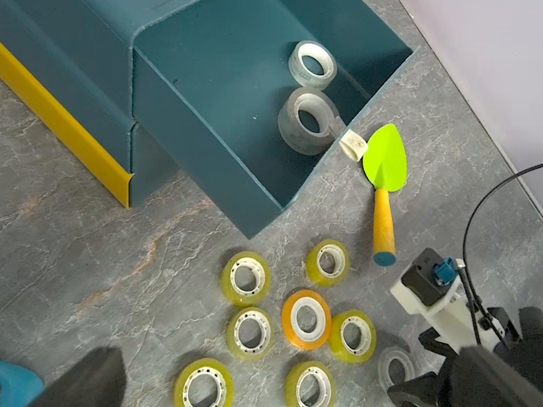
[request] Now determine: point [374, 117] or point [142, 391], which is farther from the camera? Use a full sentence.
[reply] Measured from the camera, the farther of point [374, 117] and point [142, 391] is point [374, 117].
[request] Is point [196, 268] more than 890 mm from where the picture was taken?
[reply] no
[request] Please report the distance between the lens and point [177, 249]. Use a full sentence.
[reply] The range from the camera to point [177, 249] is 362 mm.
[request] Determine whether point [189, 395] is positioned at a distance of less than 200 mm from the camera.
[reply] no
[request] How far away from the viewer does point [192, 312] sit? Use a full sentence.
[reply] Relative to the camera, point [192, 312] sits at a depth of 347 mm.
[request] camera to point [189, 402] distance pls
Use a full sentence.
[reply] The camera sees point [189, 402] at a depth of 311 mm.
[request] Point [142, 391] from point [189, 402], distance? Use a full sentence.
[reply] The segment joining point [142, 391] and point [189, 402] has a length of 40 mm.
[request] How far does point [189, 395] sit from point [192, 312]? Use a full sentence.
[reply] The vector from point [192, 312] to point [189, 395] has a length of 63 mm.
